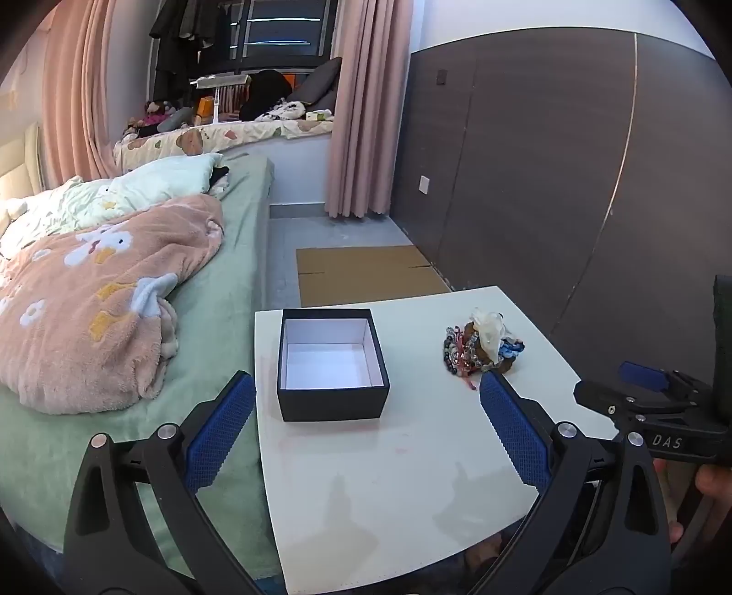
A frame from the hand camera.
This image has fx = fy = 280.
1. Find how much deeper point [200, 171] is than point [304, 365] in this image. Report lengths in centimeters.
38.8
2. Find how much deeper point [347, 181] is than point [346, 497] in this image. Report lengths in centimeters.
142.3
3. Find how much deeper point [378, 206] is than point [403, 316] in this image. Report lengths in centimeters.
140.2
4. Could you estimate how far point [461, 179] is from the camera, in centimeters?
113.2
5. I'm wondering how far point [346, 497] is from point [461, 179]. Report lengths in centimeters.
124.0
